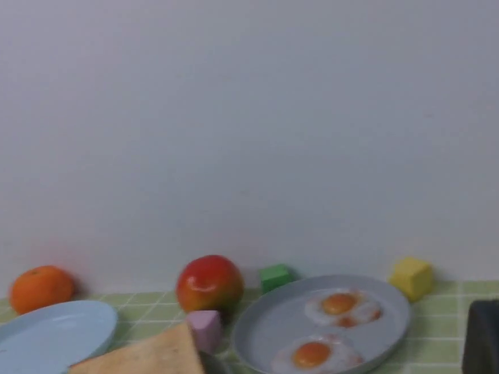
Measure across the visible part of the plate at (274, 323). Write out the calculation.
Actual span ≈ 18.4 cm
Edge pixels: (233, 348), (410, 313)
Apparent span = √((410 - 233)² + (348 - 313)²) = 180 px
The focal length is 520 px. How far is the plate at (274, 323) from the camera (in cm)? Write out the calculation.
Depth = focal length · actual span / apparent span = 520 · 18.4 / 180 = 53.2 cm
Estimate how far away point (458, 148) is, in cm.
54.2
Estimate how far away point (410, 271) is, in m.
0.568
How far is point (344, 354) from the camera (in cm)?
50.0
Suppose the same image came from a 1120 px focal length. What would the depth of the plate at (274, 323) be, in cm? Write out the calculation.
Depth = focal length · actual span / apparent span = 1120 · 18.4 / 180 = 114.5 cm
